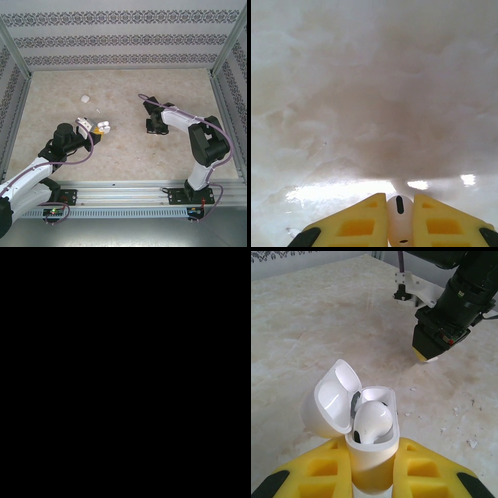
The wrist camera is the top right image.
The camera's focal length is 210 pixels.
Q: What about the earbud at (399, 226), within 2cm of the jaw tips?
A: yes
